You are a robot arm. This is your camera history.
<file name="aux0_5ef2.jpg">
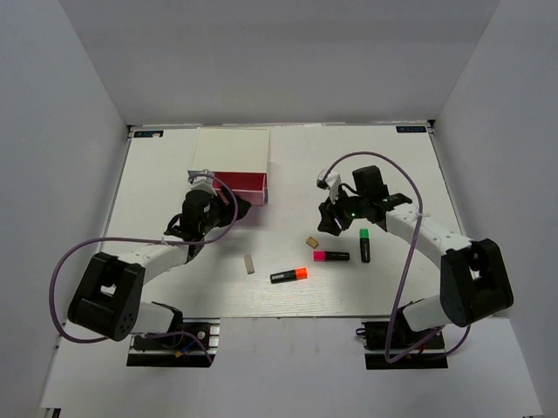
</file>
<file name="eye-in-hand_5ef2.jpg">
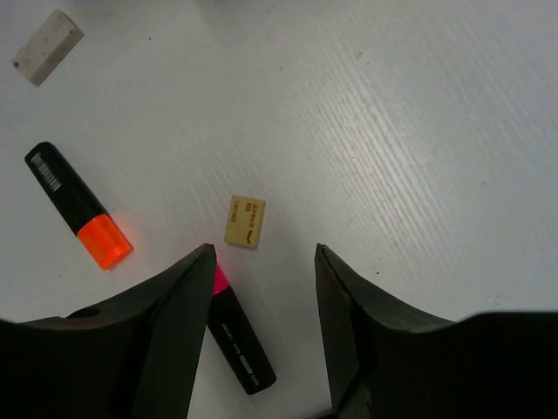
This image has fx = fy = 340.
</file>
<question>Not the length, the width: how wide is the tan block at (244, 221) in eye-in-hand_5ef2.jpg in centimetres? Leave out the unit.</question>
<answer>2.2</answer>
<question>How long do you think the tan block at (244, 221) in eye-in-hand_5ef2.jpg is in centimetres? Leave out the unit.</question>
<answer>3.3</answer>
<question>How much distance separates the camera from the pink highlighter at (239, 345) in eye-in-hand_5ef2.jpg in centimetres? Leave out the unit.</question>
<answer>23.0</answer>
